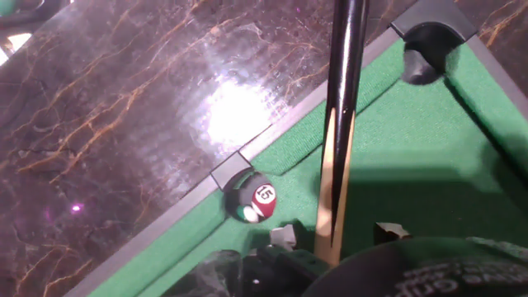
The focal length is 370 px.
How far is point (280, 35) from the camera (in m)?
0.304
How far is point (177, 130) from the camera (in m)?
0.306
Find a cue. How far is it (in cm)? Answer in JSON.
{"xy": [340, 82], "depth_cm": 21.6}
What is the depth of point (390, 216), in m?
0.246
